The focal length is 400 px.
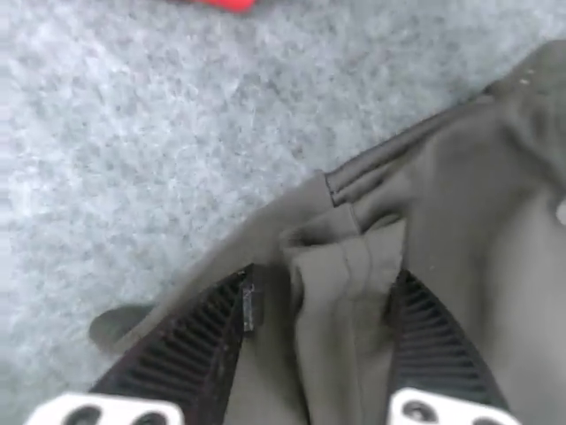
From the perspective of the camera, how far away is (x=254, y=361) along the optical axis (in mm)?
129

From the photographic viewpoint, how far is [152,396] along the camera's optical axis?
7.9 centimetres

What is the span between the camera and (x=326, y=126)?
0.121 meters

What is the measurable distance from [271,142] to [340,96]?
2.5 centimetres

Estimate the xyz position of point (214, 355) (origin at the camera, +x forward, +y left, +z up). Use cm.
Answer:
(9.3, 1.5, -3.4)

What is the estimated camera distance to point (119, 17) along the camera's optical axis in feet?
0.363

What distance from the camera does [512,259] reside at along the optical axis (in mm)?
131

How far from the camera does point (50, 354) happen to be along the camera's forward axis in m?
0.138

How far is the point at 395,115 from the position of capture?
0.122m

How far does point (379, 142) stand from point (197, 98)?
56mm

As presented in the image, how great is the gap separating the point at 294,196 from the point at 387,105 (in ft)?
0.128

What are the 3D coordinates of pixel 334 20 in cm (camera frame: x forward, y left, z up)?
(11.4, -1.6, 5.3)

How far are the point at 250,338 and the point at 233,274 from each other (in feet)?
0.075

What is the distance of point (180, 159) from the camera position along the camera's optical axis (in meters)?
0.122

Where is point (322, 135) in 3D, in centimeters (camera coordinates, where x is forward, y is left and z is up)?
(12.2, -1.3, 2.2)

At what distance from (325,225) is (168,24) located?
0.072 m

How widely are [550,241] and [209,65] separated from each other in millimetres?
119

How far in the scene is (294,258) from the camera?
11.8 centimetres
